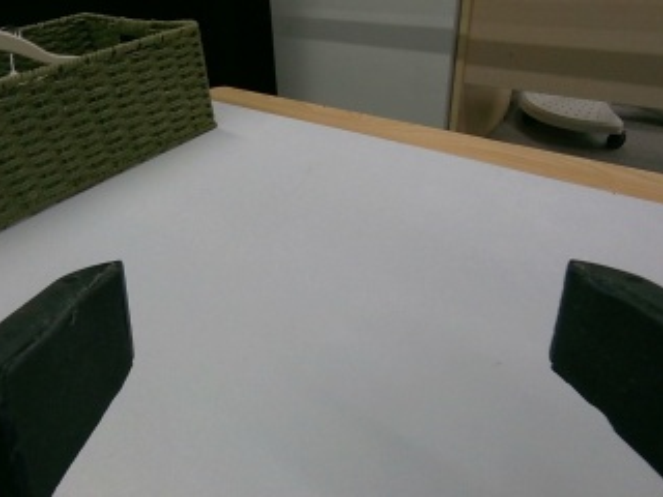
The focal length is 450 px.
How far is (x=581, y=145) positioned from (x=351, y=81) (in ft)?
2.938

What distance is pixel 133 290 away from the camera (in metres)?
0.318

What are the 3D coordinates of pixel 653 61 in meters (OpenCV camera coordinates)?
(0.810, -0.474, 1.189)

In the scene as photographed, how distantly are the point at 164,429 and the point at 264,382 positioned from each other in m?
0.058

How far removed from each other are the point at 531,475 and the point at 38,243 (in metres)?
0.398

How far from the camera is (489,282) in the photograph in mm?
309

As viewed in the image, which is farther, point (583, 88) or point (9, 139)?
point (583, 88)

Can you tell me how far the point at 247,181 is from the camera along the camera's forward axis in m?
0.440

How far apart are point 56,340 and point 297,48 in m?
1.813

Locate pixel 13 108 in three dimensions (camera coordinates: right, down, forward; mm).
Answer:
(-276, -122, 369)

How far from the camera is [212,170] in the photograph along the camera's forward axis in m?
0.464

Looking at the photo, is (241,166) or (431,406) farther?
(241,166)

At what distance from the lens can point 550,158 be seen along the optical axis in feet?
1.594

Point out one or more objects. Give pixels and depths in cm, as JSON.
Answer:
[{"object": "basket", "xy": [38, 133], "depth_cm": 39.1}]

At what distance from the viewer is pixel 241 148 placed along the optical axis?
0.502 meters

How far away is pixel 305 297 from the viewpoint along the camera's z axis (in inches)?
12.04

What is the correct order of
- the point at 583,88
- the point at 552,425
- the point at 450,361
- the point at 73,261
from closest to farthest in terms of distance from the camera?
the point at 552,425, the point at 450,361, the point at 73,261, the point at 583,88

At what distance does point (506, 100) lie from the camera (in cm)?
191.4
